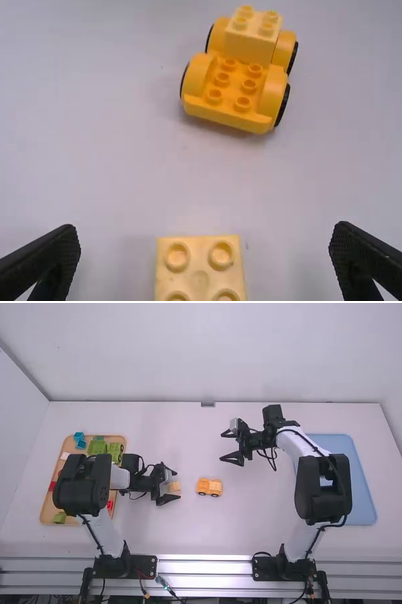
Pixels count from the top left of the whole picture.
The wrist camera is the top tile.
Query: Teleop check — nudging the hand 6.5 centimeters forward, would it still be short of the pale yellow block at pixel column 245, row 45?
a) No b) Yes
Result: b
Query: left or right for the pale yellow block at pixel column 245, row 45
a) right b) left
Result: a
